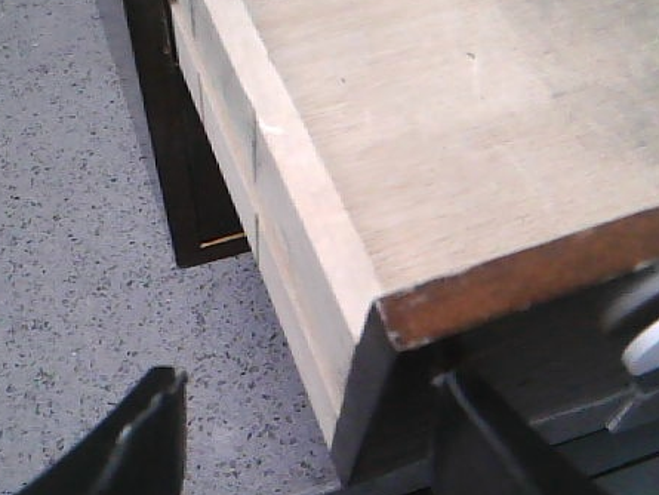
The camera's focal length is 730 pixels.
the pulled-out drawer located at (x=505, y=138) z distance from camera: 23 centimetres
depth reading for the spot at pixel (x=71, y=479): 8 centimetres
the spot at pixel (x=573, y=252) → the pulled-out drawer located at (x=505, y=138) length: 12 centimetres
the spot at pixel (x=150, y=184)–the spot at pixel (x=71, y=479) distance: 30 centimetres
the spot at pixel (x=122, y=95) vs the spot at pixel (x=573, y=252) closest: The spot at pixel (x=573, y=252)
the spot at pixel (x=86, y=217) depth: 35 centimetres
the spot at pixel (x=86, y=217) ↔ the spot at pixel (x=136, y=486) distance: 29 centimetres
depth reading for the spot at pixel (x=236, y=263): 34 centimetres
